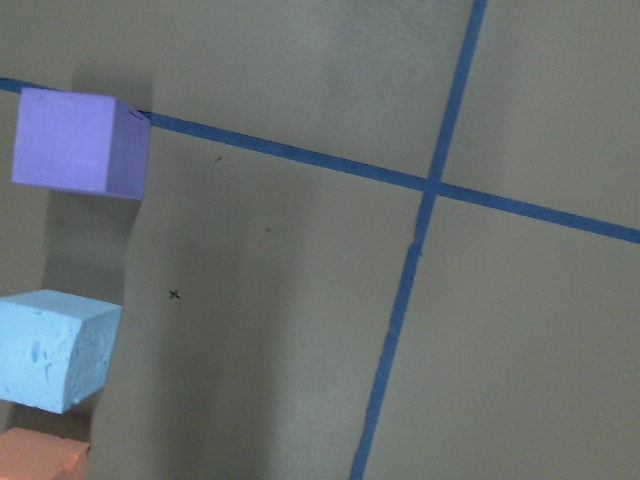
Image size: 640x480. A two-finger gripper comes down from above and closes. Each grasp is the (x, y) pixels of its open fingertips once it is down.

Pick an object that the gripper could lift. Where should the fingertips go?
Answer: [[56, 203], [111, 92]]

